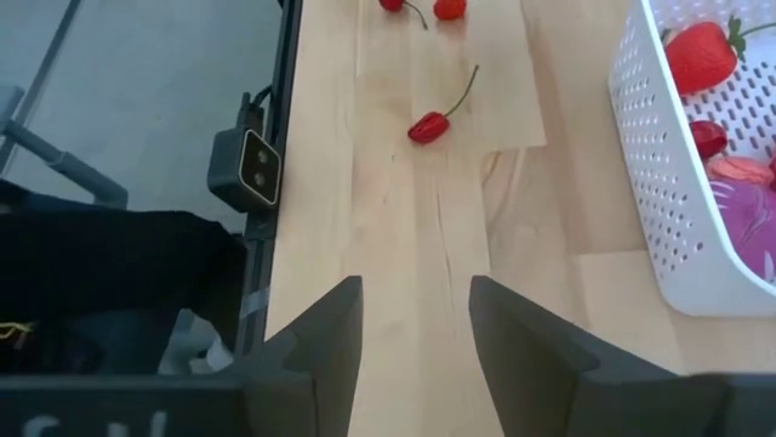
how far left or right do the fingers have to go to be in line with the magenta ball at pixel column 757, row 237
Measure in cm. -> 15.4 cm to the right.
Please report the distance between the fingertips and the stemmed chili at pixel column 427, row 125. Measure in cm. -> 19.4 cm.
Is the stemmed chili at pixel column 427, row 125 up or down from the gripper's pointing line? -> Up.
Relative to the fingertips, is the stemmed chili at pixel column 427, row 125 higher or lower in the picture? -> Higher.
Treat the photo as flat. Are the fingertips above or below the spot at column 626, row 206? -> Below.
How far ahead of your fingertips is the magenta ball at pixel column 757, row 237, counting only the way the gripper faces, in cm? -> 6.3 cm.
